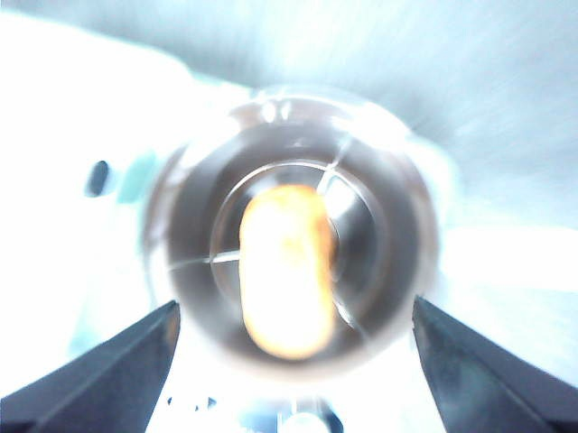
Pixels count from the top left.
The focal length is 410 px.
Sideways adjustment for the steamer (inches)?
=> Left by 2.7 inches
Sideways adjustment for the orange-brown potato (inches)?
=> Left by 0.3 inches
Say the depth of the orange-brown potato. Give it in inches.
=> 8.5 inches
